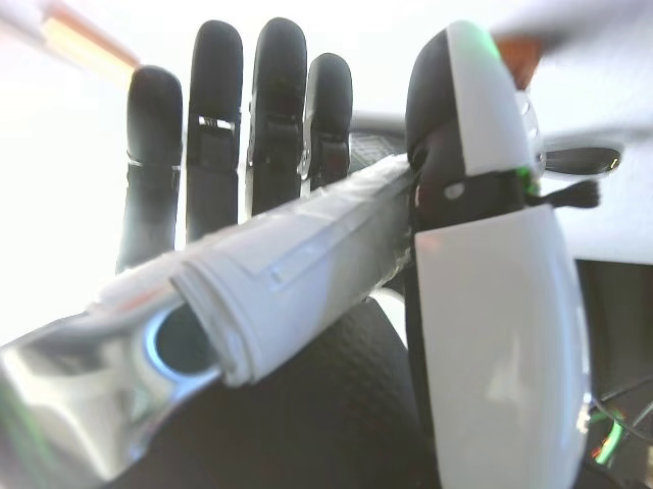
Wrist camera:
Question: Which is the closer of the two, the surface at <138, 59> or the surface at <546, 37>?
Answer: surface at <546, 37>

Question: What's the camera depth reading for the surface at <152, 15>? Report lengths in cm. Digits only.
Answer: 20.7

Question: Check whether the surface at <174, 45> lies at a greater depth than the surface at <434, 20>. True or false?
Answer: True.

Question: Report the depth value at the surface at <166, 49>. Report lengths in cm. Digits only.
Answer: 24.0

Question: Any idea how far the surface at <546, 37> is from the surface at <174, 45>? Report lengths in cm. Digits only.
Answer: 24.3

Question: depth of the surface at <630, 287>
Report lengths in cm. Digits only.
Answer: 86.2

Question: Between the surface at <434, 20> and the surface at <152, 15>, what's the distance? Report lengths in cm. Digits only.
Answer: 18.2

